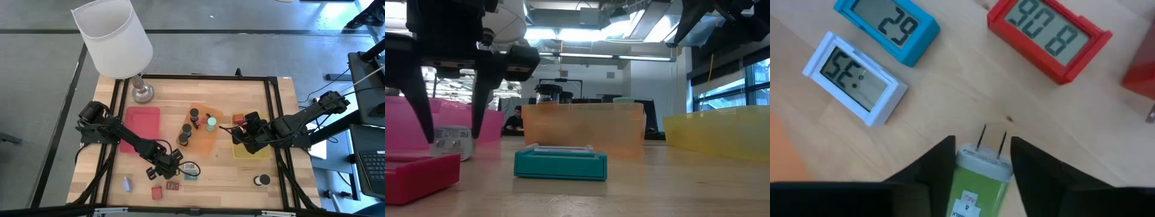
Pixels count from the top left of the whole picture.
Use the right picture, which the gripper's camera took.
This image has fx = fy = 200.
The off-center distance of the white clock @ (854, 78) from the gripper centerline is 8cm left.
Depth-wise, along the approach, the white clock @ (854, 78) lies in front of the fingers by 3cm.
